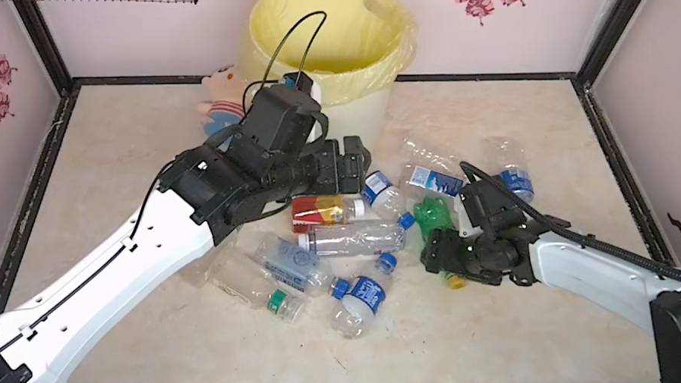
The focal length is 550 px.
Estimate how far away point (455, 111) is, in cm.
118.3
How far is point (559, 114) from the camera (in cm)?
118.0
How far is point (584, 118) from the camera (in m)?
1.17
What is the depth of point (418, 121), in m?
1.17
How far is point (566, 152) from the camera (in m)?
1.11
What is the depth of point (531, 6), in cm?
116.5
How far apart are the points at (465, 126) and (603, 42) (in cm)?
35.1
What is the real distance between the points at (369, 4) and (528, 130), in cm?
45.1
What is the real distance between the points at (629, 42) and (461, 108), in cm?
36.6
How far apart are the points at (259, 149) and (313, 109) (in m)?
0.07
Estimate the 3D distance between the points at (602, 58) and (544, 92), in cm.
13.9
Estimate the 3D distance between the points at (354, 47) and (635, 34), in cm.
58.6
